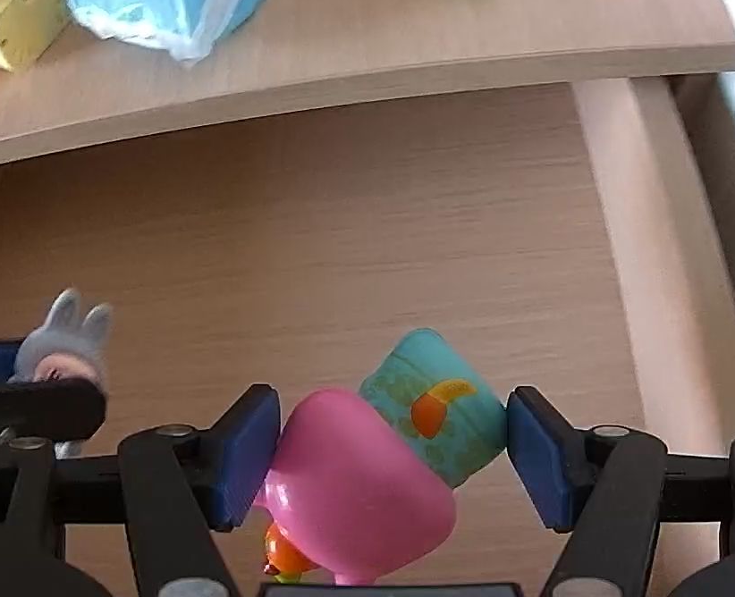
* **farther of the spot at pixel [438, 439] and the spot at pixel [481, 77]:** the spot at pixel [481, 77]
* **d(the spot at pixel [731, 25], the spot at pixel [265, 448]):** 24.7cm
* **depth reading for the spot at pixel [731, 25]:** 23.1cm
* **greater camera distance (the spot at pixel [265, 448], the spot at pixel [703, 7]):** the spot at pixel [703, 7]
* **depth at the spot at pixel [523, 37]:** 25.0cm
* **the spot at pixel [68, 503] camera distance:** 8.3cm
